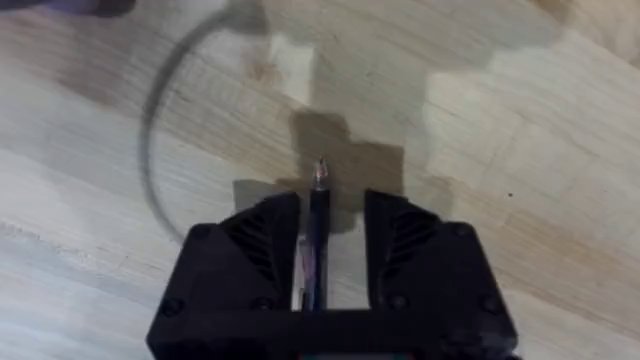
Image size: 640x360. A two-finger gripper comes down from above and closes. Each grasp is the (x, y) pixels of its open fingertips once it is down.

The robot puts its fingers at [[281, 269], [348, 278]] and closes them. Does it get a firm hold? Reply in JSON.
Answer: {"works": true}

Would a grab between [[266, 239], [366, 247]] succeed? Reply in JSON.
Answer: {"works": true}

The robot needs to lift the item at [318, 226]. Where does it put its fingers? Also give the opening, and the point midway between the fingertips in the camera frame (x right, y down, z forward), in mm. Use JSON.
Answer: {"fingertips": [[285, 239], [346, 242]], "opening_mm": 36, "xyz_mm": [-5, 39, 214]}

